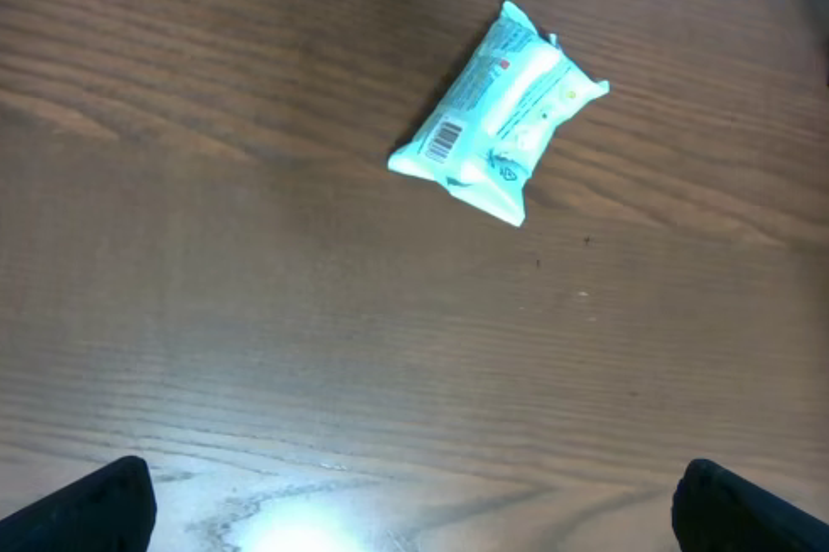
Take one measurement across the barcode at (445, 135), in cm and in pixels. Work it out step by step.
True span ≈ 2.3 cm
Edge pixels: (433, 159), (453, 123)
Span in pixels = √((453 - 433)² + (159 - 123)²) = 41 px
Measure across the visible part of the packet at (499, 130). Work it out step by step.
True span ≈ 10.6 cm
Edge pixels: (452, 194), (560, 49)
Span in pixels = √((560 - 452)² + (194 - 49)²) = 181 px
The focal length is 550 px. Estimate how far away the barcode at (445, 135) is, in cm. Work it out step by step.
Depth = focal length × true span / span in pixels = 550 × 2.3 / 41 = 30.9 cm
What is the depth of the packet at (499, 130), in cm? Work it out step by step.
Depth = focal length × true span / span in pixels = 550 × 10.6 / 181 = 32.2 cm
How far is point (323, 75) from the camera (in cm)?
32.7
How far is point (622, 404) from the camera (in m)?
0.367
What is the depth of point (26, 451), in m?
0.293
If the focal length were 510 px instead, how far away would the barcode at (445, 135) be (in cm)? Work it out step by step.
Depth = focal length × true span / span in pixels = 510 × 2.3 / 41 = 28.6 cm
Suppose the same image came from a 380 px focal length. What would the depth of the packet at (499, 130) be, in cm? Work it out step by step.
Depth = focal length × true span / span in pixels = 380 × 10.6 / 181 = 22.3 cm
